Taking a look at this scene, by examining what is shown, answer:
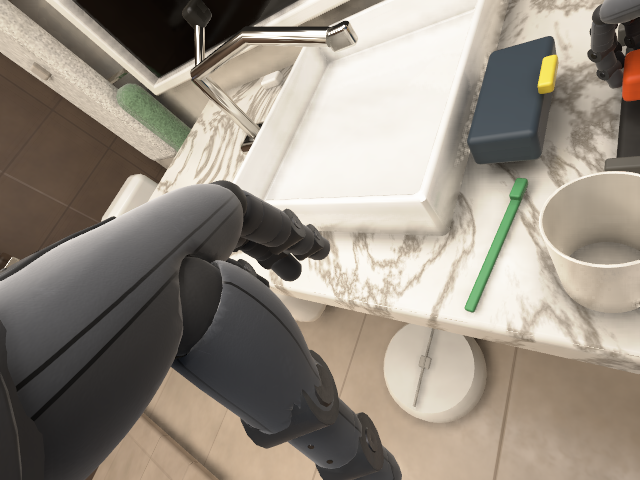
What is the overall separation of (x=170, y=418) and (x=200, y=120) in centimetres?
162.3

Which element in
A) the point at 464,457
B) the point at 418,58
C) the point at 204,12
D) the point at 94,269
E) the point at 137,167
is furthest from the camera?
the point at 137,167

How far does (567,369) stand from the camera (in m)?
1.068

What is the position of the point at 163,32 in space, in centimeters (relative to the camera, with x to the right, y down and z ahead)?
(-49.0, -65.0, 110.3)

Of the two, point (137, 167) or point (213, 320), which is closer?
point (213, 320)

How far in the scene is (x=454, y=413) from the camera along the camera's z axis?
1134 millimetres

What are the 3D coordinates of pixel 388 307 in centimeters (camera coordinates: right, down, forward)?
(9.6, 9.5, 49.4)

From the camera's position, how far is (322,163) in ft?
2.433

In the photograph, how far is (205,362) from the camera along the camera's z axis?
0.083 metres

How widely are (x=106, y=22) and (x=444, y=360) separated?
1.592 m

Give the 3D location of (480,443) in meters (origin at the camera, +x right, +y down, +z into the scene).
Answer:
(0.502, 0.637, 1.102)

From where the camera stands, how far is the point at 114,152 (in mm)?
2043

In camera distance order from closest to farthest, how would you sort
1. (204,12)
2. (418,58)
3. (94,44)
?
(418,58) < (204,12) < (94,44)

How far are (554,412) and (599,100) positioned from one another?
0.955 metres

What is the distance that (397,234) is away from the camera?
21.42 inches

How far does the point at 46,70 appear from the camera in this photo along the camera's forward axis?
4.268ft

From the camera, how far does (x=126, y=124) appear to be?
4.839 feet

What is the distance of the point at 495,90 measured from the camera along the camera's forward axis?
0.466 m

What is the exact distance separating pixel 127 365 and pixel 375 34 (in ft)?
3.029

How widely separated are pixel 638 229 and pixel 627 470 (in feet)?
3.151

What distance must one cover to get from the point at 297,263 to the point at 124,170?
87.91 inches

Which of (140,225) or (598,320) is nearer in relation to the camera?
(140,225)

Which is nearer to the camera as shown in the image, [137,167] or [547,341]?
[547,341]
